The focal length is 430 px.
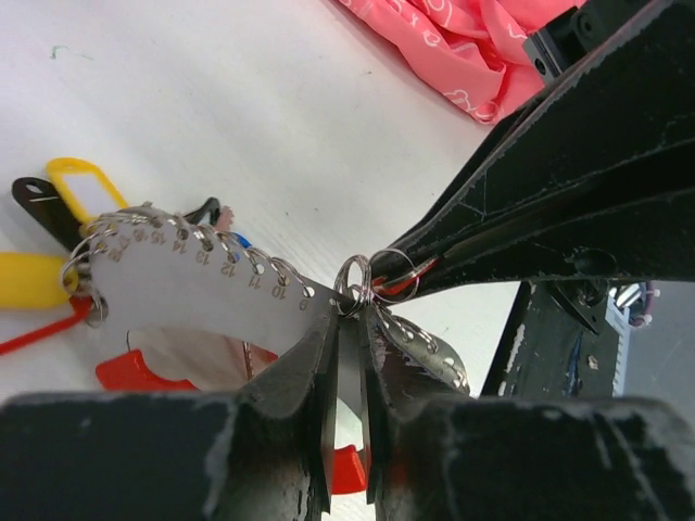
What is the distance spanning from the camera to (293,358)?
0.316 ft

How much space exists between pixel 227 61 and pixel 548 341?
0.307m

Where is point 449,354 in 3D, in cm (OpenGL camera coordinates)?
(3.6, -3.6, -16.0)

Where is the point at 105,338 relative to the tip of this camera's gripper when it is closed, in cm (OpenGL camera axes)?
(-9.1, -1.0, -0.9)

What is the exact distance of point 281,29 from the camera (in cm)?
29.6

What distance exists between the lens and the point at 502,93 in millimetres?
372

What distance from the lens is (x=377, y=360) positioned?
3.70 inches

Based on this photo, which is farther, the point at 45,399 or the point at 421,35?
the point at 421,35

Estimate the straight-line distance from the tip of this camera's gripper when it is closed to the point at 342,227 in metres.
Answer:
0.121

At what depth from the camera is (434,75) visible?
1.152ft

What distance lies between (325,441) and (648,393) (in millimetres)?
419

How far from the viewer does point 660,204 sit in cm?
7.5

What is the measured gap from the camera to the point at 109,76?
0.702 ft

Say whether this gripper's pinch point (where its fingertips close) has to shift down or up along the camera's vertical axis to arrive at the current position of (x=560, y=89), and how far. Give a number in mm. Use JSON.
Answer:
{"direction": "up", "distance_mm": 52}

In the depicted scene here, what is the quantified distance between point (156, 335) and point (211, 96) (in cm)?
14.2

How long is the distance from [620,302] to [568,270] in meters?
0.383

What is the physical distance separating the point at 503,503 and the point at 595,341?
394 millimetres

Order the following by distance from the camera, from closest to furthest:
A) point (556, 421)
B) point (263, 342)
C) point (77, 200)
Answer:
point (556, 421) < point (263, 342) < point (77, 200)

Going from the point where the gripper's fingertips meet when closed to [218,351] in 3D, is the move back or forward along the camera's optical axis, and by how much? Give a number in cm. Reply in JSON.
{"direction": "forward", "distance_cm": 4.3}

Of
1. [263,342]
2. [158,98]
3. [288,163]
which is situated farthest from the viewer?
[288,163]

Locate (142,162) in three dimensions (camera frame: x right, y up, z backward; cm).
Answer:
(-10.4, 4.8, -20.8)

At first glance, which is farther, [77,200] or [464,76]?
[464,76]

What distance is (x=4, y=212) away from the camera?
16.9 centimetres

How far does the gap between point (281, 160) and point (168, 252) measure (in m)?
0.129

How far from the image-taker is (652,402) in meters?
0.034

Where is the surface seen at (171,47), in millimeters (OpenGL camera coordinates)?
(-105, 122, -240)
